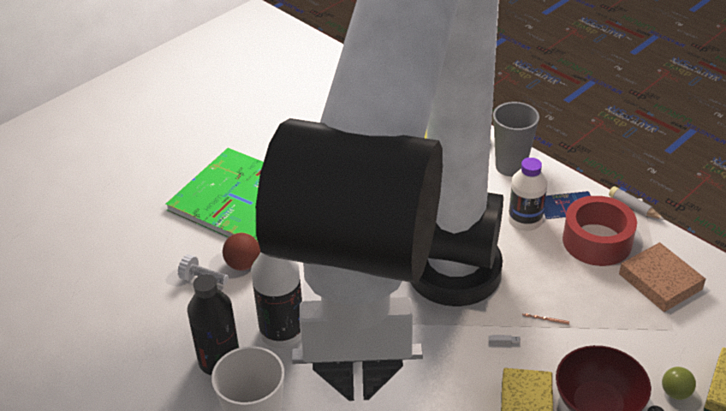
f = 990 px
Query: Has the bolt located at (193, 270) got more than 0.99 metres of space between it and the camera?
Result: Yes.
Query: camera-to-point at (716, 98) minus camera-to-box located at (662, 276), in meters?
Result: 1.79
Query: 6.9 metres — is the point at (537, 134) closer than that to the camera?
Result: Yes.
Query: Give me the depth of the ball located at (241, 251). Answer in meters.
Result: 1.45
Query: Guess how far the bottle located at (527, 196) is from the lens. Answer in meters.
Result: 1.49
Query: Quick one: depth of the point at (661, 296), in meters?
Result: 1.40
Query: From the camera, how far is the point at (593, 214), in meters?
Result: 1.53
Query: For this image, determine the depth of the point at (588, 71). Answer in meters.
Result: 3.34
